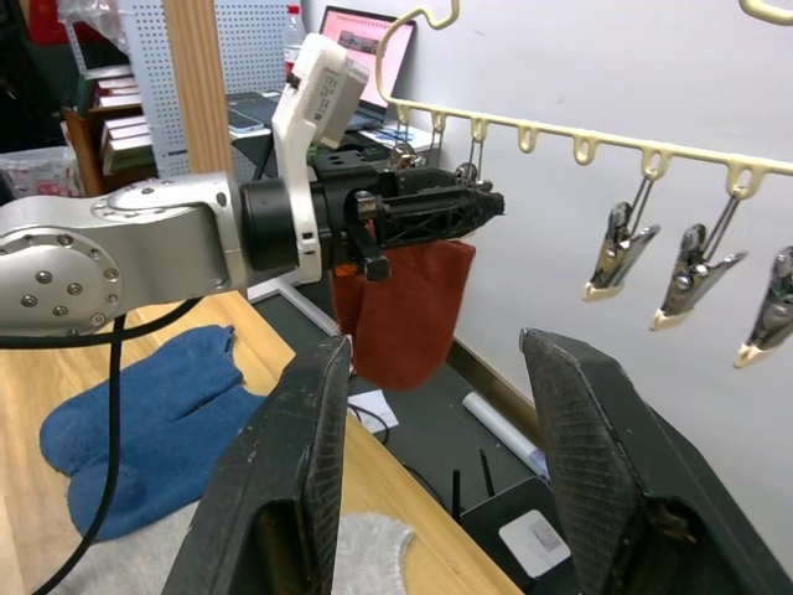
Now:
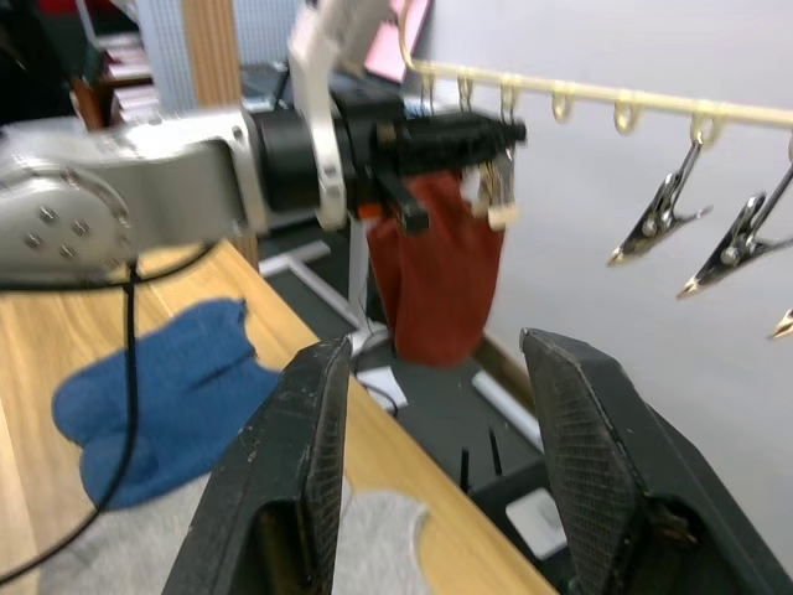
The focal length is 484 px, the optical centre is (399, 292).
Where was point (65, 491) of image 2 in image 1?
[52, 522]
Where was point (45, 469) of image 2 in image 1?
[32, 500]
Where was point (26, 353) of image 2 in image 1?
[14, 385]
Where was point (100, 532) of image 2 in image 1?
[88, 564]
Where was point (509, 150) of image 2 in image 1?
moved
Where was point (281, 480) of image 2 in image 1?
on the gripper
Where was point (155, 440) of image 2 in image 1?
[143, 469]
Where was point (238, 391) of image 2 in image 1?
[226, 417]
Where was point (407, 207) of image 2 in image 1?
moved
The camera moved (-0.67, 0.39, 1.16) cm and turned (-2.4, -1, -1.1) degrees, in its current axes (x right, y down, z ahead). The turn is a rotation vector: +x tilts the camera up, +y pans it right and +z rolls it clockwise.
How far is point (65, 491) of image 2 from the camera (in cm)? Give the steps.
Same point in image 1: (52, 522)
Lens distortion: too large to triangulate
Estimated depth ~ 31.9 cm
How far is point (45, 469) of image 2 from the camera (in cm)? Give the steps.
Same point in image 1: (32, 500)
Lens distortion: too large to triangulate
Estimated depth ~ 33.1 cm
